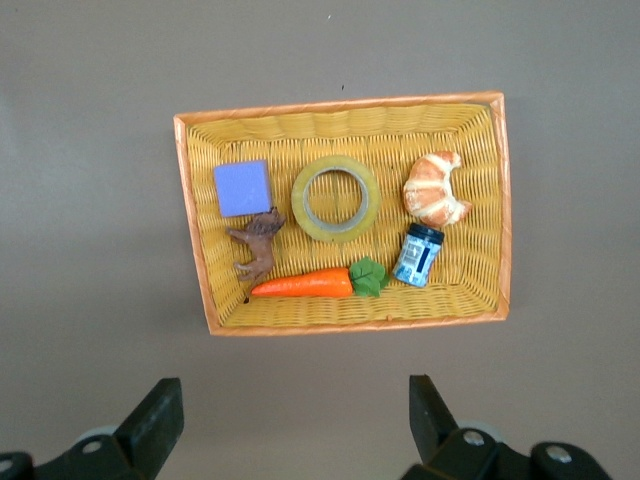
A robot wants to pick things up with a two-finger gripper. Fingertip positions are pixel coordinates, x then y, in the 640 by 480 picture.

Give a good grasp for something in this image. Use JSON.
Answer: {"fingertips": [[351, 191], [382, 180]]}

